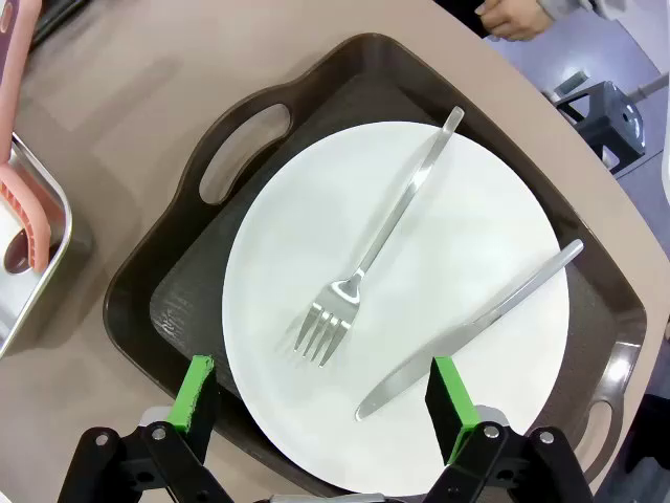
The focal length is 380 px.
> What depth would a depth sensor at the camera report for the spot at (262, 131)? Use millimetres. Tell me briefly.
Along the camera's viewing axis, the spot at (262, 131) is 255 millimeters out.
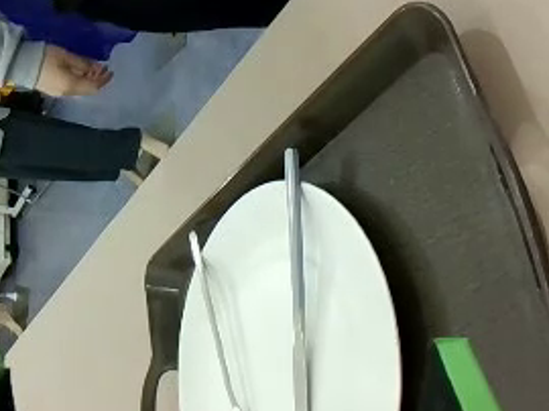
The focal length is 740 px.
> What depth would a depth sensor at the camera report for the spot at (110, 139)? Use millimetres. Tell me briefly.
Along the camera's viewing axis, the spot at (110, 139) is 2703 millimeters out.
